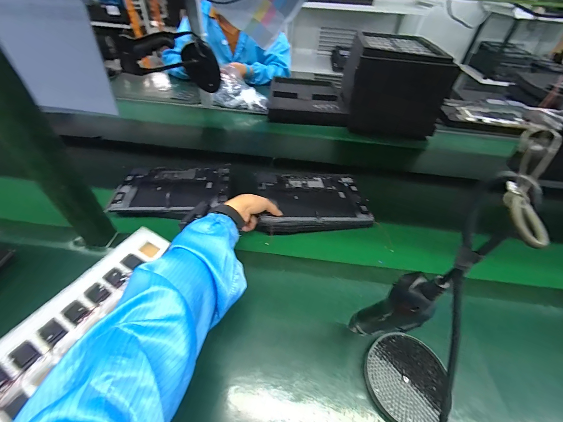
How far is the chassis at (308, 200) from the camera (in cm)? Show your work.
Edges: (260, 216), (374, 218)
Real size: about 27.1 cm
Apparent size = sqrt((374 - 260)^2 + (218 - 216)^2) = 114 px
Focal length: about 250 px
Distance = focal length * real size / apparent size = 250 * 27.1 / 114 = 59.4 cm
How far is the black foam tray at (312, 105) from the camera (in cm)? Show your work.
Edges: (267, 108), (347, 114)
Real size: about 32.6 cm
Apparent size = sqrt((347 - 267)^2 + (114 - 108)^2) = 80 px
Distance = focal length * real size / apparent size = 250 * 32.6 / 80 = 101.9 cm
